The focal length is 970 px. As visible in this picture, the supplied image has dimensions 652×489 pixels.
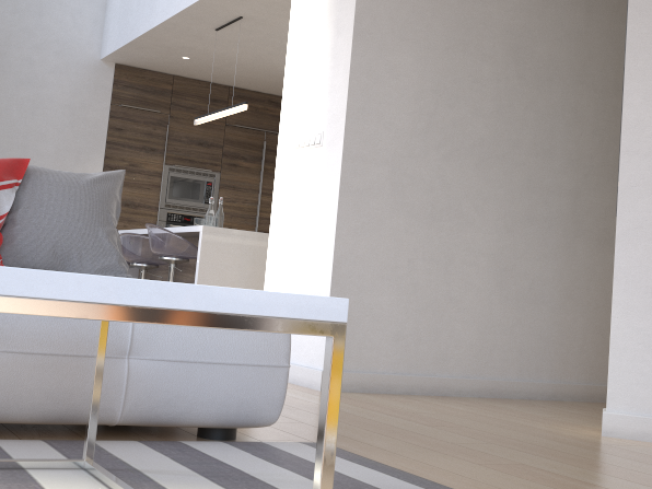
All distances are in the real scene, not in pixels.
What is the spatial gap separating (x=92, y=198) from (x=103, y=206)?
5 centimetres

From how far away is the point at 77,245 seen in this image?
3.27m

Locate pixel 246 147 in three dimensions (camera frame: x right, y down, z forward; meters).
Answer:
(-0.81, -0.99, 9.85)

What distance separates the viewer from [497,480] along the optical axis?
2666 millimetres

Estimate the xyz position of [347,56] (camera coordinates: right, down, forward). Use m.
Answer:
(0.11, -0.96, 4.90)

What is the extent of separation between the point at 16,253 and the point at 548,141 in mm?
3311

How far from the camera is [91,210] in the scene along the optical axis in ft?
11.0

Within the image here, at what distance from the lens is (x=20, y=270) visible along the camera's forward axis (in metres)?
1.11

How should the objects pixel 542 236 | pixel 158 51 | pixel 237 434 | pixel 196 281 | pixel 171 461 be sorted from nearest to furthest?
1. pixel 171 461
2. pixel 237 434
3. pixel 542 236
4. pixel 196 281
5. pixel 158 51

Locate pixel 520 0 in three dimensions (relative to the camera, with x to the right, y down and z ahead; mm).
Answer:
(1094, -1374, 5410)

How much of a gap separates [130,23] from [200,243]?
9.54ft

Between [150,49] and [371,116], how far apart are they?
13.7 ft

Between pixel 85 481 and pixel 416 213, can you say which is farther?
pixel 416 213

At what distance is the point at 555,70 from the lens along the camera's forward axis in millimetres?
5532

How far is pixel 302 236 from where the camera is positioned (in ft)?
16.8

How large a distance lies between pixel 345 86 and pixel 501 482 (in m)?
2.69

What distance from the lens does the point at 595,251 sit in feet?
18.6

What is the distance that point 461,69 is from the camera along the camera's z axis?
520cm

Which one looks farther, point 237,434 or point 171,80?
point 171,80

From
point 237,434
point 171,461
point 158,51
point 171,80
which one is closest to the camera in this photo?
point 171,461

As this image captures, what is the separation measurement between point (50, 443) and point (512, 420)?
2.30 meters

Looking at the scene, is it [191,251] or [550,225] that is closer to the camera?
[550,225]

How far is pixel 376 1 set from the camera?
4.94 m
